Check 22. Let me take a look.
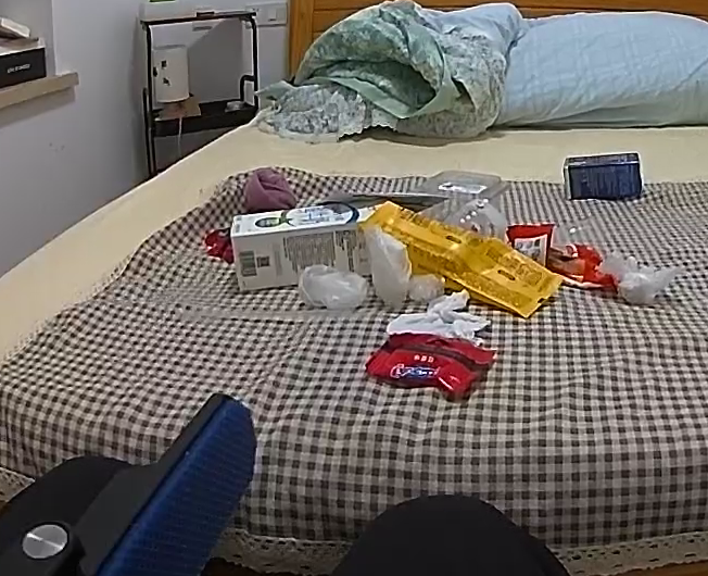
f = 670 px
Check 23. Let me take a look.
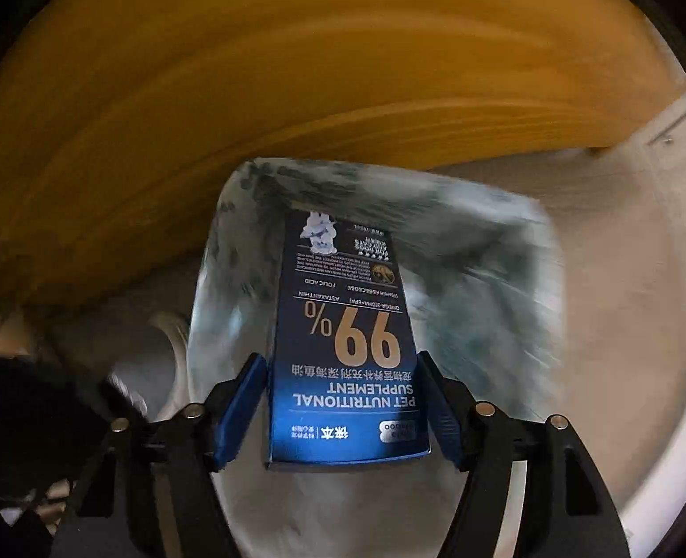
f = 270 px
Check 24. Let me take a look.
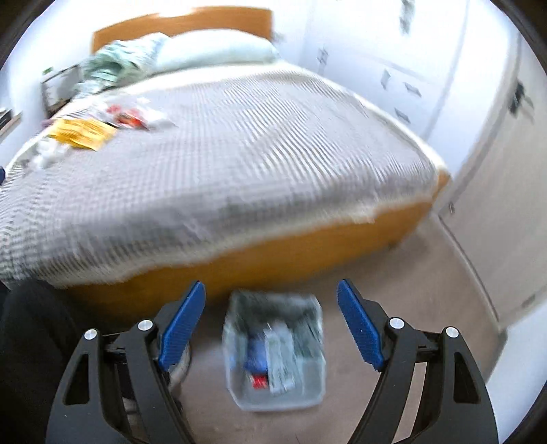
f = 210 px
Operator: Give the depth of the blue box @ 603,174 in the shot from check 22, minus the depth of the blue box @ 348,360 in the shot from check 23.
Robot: 93.0 cm
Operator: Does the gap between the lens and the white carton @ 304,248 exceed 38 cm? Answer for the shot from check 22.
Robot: yes
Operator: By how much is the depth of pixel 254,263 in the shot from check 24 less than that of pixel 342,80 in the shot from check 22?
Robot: 107.8 cm
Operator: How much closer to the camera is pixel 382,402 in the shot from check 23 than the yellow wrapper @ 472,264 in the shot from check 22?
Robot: 60.1 cm
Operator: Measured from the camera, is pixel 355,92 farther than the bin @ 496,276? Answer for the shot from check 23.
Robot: no
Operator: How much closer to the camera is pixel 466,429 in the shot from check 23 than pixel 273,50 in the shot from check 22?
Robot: 230.3 cm
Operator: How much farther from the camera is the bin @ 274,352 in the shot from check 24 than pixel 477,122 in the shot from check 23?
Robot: 25.2 cm
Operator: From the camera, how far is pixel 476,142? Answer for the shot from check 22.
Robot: approx. 148.9 cm
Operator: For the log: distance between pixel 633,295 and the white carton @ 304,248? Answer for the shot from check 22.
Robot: approx. 37.4 cm
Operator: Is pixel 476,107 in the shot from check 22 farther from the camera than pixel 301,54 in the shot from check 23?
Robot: yes
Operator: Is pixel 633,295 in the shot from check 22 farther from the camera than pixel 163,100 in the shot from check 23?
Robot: yes
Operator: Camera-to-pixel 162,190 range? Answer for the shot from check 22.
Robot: approx. 123.0 cm
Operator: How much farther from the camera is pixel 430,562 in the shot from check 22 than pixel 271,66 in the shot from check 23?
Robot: 23.1 cm
